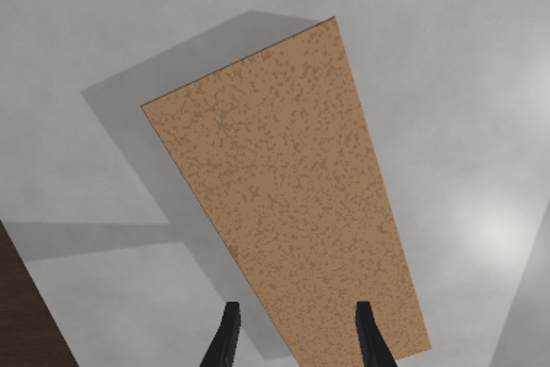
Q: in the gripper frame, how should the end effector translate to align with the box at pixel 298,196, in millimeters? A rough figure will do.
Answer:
Right: 0 millimeters; up: 38 millimeters.
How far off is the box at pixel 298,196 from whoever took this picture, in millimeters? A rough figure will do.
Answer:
About 189 millimeters.
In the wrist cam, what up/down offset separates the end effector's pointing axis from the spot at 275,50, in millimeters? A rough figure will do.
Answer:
Up: 113 millimeters.
